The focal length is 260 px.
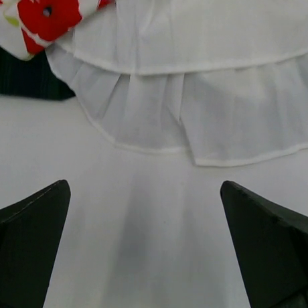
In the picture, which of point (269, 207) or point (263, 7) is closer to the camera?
point (269, 207)

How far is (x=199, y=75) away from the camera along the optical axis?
0.223 m

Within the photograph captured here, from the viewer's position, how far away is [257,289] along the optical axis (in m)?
0.106

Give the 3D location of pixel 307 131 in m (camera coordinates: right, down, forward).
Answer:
(0.144, -0.022, 0.244)

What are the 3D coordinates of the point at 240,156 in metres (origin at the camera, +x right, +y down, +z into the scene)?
(0.082, 0.002, 0.249)

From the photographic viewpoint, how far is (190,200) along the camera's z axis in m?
0.239

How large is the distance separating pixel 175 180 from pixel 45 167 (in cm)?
13.8

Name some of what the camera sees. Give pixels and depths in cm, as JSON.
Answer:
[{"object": "white ruffle", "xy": [217, 93], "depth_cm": 22.6}]

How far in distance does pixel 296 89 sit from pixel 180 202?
14.2 centimetres

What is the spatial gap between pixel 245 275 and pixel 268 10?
7.61 inches

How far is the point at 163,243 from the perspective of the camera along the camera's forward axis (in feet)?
0.730

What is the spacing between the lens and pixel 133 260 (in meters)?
0.219

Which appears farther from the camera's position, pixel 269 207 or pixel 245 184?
pixel 245 184

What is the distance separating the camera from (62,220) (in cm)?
13.7

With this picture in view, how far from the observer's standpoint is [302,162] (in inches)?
9.69

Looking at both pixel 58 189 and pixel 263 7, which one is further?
pixel 263 7

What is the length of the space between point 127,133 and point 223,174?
0.105m

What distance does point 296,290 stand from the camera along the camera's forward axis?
78 mm
